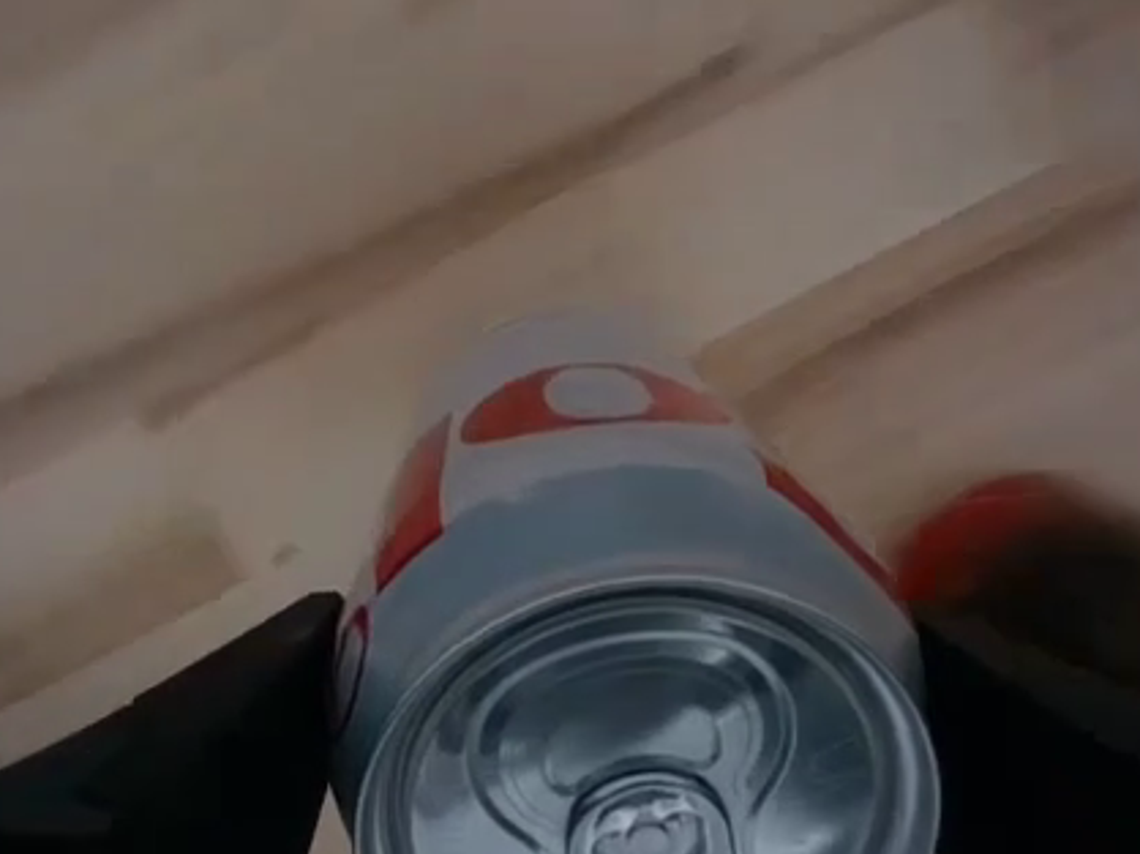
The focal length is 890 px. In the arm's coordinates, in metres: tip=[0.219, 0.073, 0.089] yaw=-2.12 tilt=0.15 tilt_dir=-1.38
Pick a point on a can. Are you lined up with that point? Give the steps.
Can: at (642, 727)
Spot straight below the gripper: (613, 642)
Error right in the picture ≈ -0.002 m
Error up in the picture ≈ 0.002 m
Picture right, in the arm's axes = (cos(yaw), sin(yaw)) = (cos(-2.12), sin(-2.12)) = (-0.522, -0.853)
Picture up, in the arm's axes = (-sin(yaw), cos(yaw)) = (0.853, -0.522)
Move = error right × picture right + error up × picture up = -0.002 × (-0.522, -0.853) + 0.002 × (0.853, -0.522) = (0.003, 0.001) m
Goal = tip + move = (0.219, 0.073) + (0.003, 0.001) = (0.222, 0.074) m
Distance to move = √(0.003² + 0.001²) = 0.003 m
Lined up (within 0.02 m)? 0.003 < 0.02, so yes
